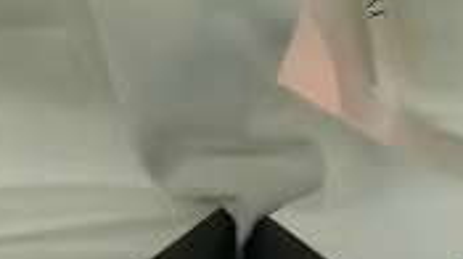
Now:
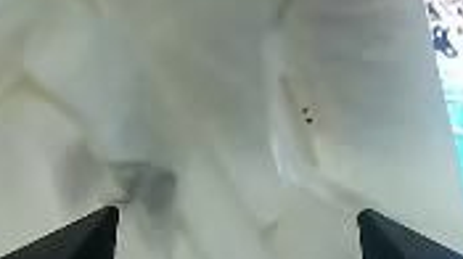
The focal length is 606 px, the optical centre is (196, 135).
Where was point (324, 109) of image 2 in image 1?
moved
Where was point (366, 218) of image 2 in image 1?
on the gripper
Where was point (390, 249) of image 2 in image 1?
on the gripper
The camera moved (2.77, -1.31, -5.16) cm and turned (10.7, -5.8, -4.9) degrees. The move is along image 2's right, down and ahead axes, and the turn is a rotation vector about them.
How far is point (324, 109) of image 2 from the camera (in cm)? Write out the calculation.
Same point in image 1: it moved, so can't triangulate
Depth ≈ 20.0 cm
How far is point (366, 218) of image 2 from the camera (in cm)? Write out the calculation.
Same point in image 1: it moves with the camera, so can't triangulate
Depth ≈ 15.8 cm
